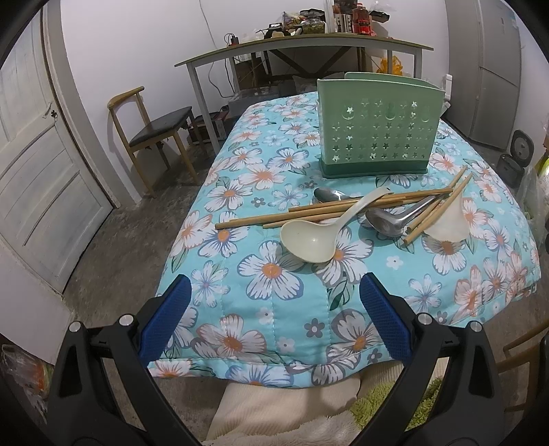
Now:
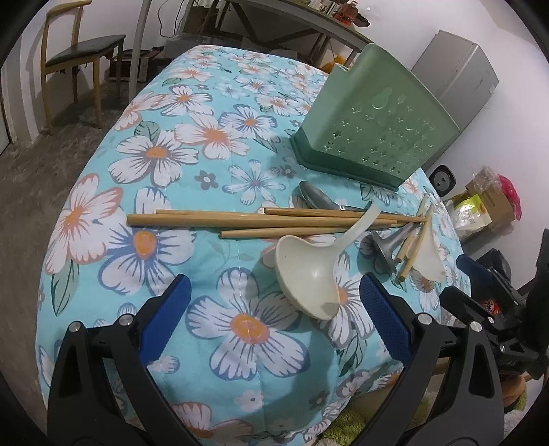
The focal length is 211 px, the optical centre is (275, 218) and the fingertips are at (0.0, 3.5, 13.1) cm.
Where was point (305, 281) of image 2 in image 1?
[304, 242]
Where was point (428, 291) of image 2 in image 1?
[449, 253]
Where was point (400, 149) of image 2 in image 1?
[398, 136]
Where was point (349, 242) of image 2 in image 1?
[347, 219]
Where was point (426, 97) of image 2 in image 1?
[388, 87]
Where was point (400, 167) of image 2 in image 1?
[412, 151]
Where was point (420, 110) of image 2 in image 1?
[390, 99]
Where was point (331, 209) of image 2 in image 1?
[335, 200]
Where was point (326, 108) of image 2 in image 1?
[321, 134]
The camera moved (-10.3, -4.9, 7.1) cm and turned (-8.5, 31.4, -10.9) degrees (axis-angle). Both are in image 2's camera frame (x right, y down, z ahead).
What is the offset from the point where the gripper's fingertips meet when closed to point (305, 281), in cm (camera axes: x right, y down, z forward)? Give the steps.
Match in image 1: (304, 242)
Lens distortion: small
With the camera's turn undone = (304, 242) rotated by (8.5, -31.4, 10.9) degrees = (181, 204)
Parallax in x = 181 - 305 = -124 px
Pixels from centre = 181 - 275 = -94 px
Depth = (focal length * move right - pixels from centre * move ahead) / parallax = (211 * (-10.3) - (-94) * 7.1) / (-124) = (-2173.3 - (-667.4)) / (-124) = -1505.9 / (-124) = 12.1 cm
Right of the camera: about 1.8 cm
Down from the camera: about 3.8 cm
From the fingertips = (right, down, depth) - fingertips = (1.8, 3.8, 12.1) - (0.0, 3.5, 13.1) = (1.8, 0.3, -1.0) cm
Between the fingers? yes
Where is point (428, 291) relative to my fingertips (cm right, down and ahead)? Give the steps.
Match in image 1: (449, 253)
Lens distortion: noticeable, but triangulation still works here
With the camera's turn undone = (449, 253) rotated by (8.5, -31.4, 10.9) degrees = (300, 232)
Parallax in x = 300 - 428 = -128 px
Pixels from centre = 300 - 275 = 25 px
Depth = (focal length * move right - pixels from centre * move ahead) / parallax = (211 * (-10.3) - 25 * 7.1) / (-128) = (-2173.3 - 177.5) / (-128) = -2350.8 / (-128) = 18.4 cm
Right of the camera: about 17.5 cm
Down from the camera: about 8.4 cm
From the fingertips = (right, down, depth) - fingertips = (17.5, 8.4, 18.4) - (0.0, 3.5, 13.1) = (17.5, 4.9, 5.3) cm
Between the fingers? no
